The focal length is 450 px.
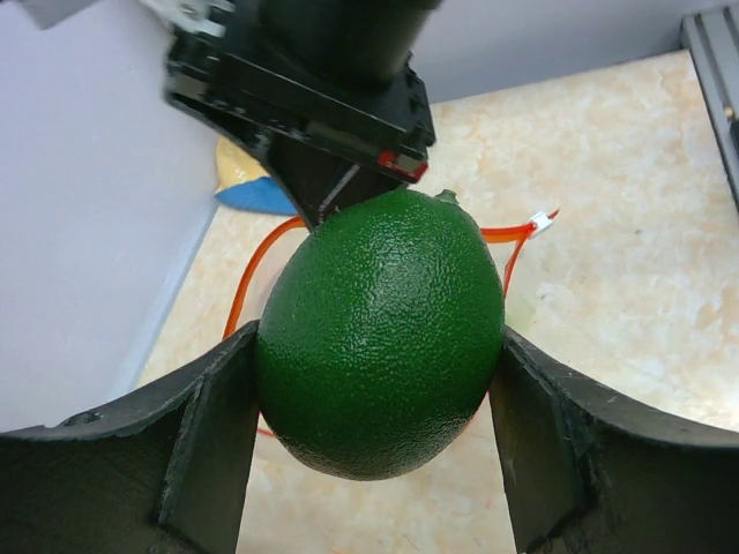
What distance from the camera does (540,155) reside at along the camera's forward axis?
56.2 centimetres

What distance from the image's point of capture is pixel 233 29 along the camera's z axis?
14.5 centimetres

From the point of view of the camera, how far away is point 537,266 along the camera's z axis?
48.0 centimetres

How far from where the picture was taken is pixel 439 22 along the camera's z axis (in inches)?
25.86

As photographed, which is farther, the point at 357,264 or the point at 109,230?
the point at 109,230

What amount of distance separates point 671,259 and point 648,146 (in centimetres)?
15.7

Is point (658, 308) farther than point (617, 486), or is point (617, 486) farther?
point (658, 308)

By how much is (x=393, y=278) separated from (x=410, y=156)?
0.260ft

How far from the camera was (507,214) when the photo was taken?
0.532 metres

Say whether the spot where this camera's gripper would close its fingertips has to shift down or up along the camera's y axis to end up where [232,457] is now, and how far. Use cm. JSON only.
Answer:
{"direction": "down", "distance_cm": 2.6}

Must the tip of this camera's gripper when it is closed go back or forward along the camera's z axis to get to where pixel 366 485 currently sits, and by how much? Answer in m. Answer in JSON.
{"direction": "forward", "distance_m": 0.272}

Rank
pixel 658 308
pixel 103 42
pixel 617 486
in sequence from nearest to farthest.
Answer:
pixel 617 486, pixel 658 308, pixel 103 42

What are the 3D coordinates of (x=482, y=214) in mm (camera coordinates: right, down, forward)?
(129, -77, 546)

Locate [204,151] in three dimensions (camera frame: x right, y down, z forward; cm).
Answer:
(-30.4, -22.5, 80.1)

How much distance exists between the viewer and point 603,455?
2.77 inches

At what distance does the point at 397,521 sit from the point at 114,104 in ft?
2.190

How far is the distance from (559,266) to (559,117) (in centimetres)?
23.6

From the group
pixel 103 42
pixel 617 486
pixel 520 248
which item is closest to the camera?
pixel 617 486

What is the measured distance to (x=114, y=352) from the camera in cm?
62.5

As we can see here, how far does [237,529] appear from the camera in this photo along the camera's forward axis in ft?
0.382

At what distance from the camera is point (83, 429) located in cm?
6.7

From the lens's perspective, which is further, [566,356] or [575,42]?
[575,42]

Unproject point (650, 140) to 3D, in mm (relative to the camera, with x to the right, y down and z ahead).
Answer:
(315, -157, 511)

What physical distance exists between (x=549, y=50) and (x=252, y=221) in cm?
51.6

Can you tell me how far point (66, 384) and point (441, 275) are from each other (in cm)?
62.7

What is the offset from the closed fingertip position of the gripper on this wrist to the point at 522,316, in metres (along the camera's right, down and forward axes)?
(0.148, 0.020, 0.306)

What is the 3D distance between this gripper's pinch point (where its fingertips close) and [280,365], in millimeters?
45
